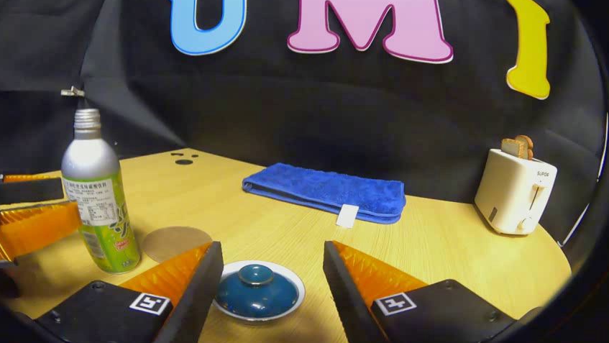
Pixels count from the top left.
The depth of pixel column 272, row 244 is 12.9 in.
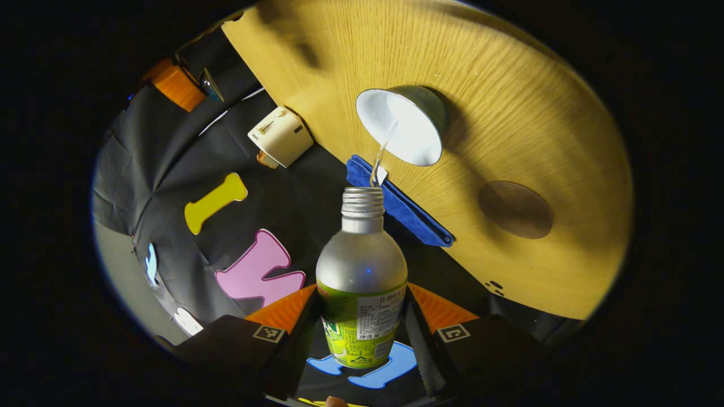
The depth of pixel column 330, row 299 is 4.0 in.
